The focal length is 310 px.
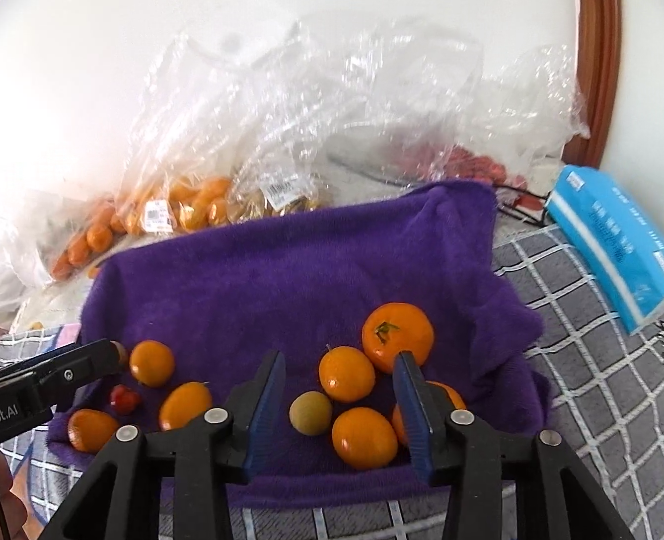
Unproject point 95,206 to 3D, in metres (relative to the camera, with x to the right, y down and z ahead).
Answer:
(-0.329, -0.091, 0.326)

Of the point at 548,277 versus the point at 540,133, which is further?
the point at 540,133

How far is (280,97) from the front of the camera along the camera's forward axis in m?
0.260

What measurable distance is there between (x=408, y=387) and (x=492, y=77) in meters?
0.421

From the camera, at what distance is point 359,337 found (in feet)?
0.653

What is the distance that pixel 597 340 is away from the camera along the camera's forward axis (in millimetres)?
155

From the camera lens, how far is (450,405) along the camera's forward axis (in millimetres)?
76

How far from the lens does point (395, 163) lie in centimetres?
26.8

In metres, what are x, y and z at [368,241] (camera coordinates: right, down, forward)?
(0.030, -0.024, 0.255)

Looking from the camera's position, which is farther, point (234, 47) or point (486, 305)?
point (234, 47)

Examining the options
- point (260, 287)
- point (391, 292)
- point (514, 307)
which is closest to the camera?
point (514, 307)

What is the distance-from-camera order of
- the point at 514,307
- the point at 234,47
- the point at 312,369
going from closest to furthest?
the point at 514,307 → the point at 312,369 → the point at 234,47

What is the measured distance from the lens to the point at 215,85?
26.6 cm

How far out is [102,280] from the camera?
0.766 feet

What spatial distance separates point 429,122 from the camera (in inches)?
8.66

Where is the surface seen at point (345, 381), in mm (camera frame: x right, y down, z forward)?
(7, 60, 156)

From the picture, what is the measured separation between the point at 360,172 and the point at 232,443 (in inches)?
9.97

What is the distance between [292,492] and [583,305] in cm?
23.5

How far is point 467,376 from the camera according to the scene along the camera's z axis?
0.541ft

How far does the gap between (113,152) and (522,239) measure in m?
0.519

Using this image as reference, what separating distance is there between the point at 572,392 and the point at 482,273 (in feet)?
0.337

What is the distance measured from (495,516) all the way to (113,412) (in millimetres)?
244
